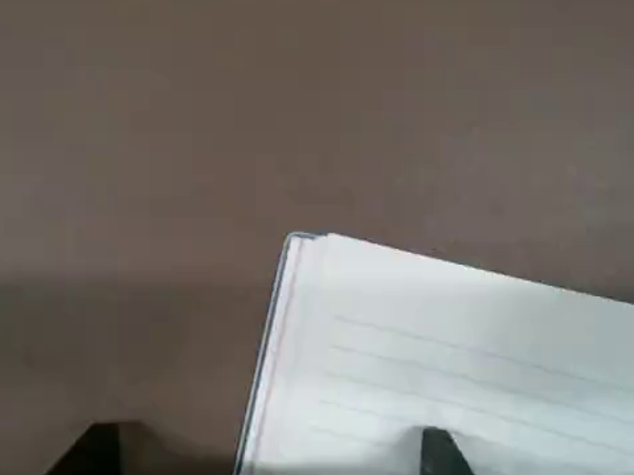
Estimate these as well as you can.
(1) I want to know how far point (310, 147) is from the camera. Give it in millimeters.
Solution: 149
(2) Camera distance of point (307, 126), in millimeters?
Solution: 150
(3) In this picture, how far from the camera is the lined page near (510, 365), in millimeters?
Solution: 140
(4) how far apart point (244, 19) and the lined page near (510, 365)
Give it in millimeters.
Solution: 124
